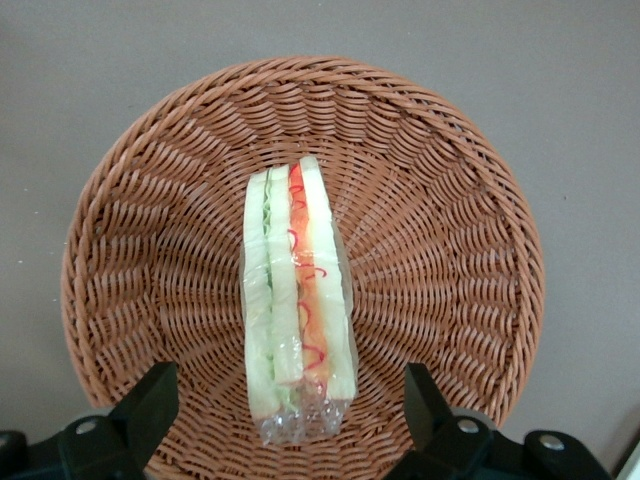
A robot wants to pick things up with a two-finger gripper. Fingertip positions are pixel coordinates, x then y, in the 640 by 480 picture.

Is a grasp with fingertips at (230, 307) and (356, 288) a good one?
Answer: Yes

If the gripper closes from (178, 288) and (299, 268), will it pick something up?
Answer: No

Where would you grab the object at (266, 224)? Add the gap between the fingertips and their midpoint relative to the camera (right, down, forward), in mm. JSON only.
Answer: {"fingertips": [[221, 293], [363, 271]], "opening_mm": 74, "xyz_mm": [-15, 19, 198]}

